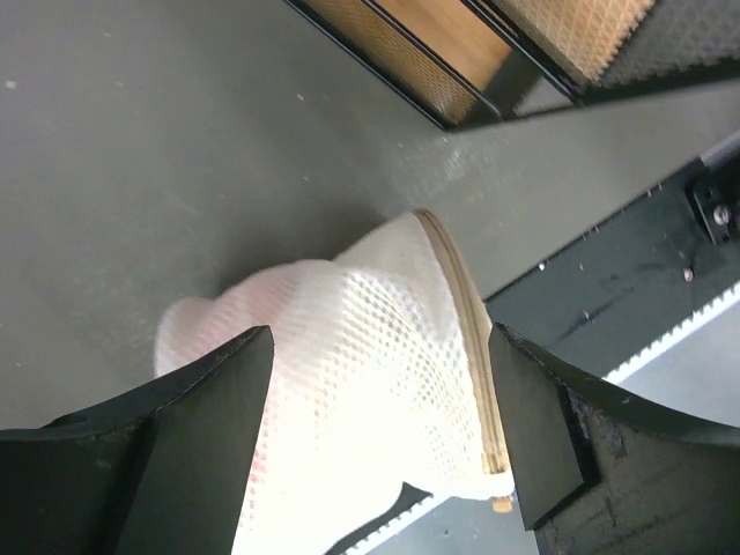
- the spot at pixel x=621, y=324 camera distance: 36.8 centimetres
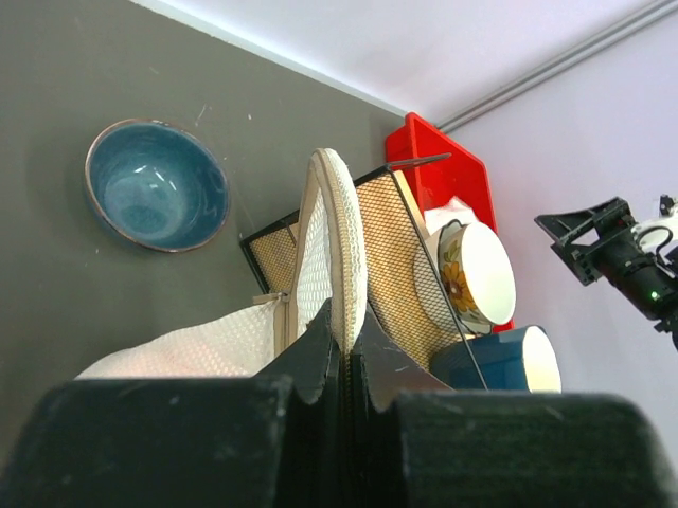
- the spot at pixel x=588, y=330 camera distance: 83.4 centimetres
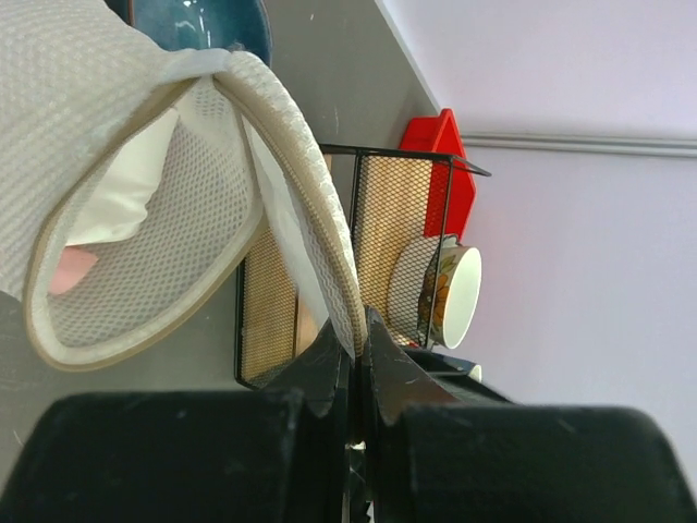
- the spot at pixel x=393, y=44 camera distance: 71.8 centimetres
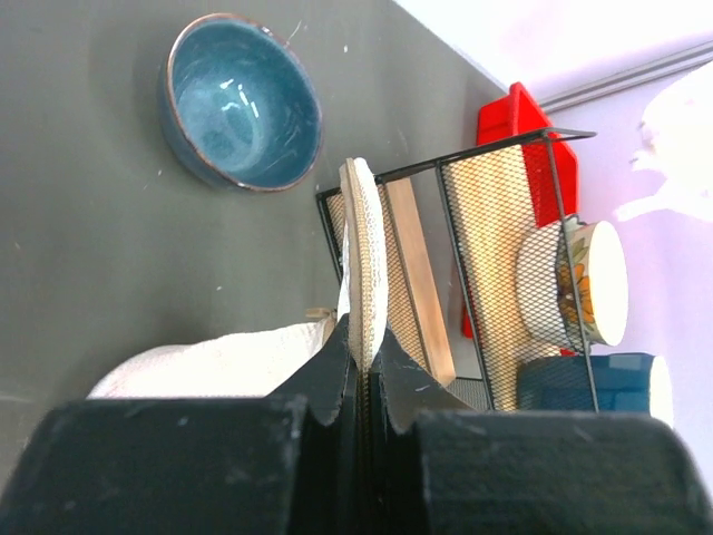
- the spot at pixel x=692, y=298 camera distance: 76.4 centimetres
